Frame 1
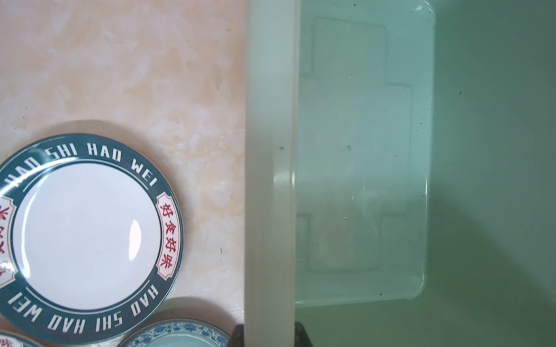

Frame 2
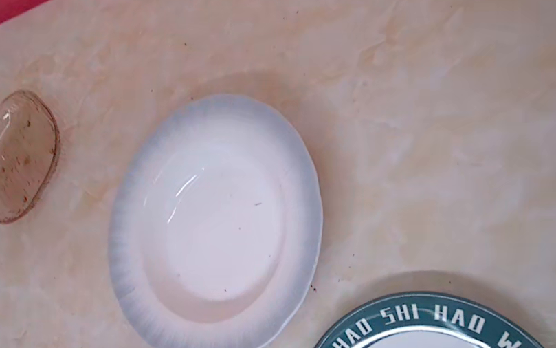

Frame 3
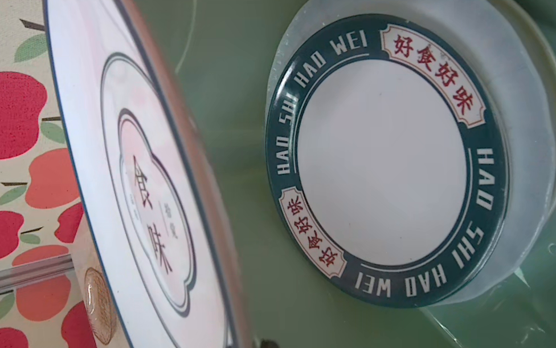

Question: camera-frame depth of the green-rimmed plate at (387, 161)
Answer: 254 mm

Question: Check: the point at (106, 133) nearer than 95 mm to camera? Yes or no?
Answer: no

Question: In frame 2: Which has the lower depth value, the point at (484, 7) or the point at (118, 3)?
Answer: the point at (484, 7)

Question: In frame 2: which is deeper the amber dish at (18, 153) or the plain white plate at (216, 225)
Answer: the amber dish

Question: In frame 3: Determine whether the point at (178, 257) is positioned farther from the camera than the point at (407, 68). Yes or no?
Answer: no

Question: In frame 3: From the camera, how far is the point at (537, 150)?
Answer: 197 mm

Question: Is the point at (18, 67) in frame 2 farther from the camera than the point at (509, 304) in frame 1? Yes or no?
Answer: yes

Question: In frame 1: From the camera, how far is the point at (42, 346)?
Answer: 236 mm

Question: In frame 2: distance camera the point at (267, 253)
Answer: 394 mm

